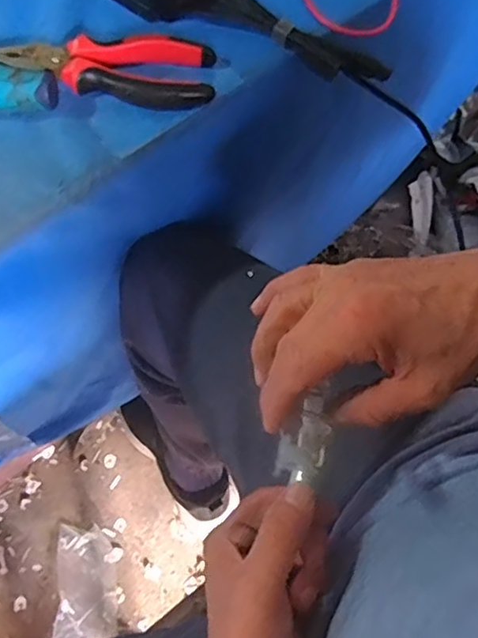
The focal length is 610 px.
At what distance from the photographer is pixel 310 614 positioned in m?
0.345

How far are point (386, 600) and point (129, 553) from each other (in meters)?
0.678

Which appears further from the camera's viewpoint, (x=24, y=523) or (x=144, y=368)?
(x=24, y=523)

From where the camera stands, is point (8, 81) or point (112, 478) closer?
point (8, 81)

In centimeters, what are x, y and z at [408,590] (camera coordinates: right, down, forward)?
(8.3, 13.3, 30.3)

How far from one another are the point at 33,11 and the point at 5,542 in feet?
2.411

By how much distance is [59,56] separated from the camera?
17.05 inches

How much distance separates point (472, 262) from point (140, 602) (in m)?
0.778

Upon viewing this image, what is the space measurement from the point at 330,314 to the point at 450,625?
5.86 inches

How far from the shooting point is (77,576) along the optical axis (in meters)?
0.885

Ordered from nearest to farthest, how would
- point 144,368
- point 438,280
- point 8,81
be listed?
1. point 438,280
2. point 8,81
3. point 144,368

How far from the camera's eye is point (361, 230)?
108.7 cm

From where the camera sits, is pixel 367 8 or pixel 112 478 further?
pixel 112 478

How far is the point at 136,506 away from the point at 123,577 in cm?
9.8

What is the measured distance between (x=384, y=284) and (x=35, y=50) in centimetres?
31.0

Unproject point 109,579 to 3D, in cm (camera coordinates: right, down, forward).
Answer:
(-18.5, 37.1, 89.1)

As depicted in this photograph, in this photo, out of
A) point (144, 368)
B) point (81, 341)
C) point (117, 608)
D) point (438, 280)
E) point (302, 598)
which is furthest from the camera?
point (117, 608)

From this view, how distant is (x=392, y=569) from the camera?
31.9cm

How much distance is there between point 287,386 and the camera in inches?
11.58

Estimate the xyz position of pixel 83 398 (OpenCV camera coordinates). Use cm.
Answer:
(-19.6, 9.9, 78.0)

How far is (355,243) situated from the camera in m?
1.106

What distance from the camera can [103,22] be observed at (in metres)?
0.477

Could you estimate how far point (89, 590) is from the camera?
2.882ft
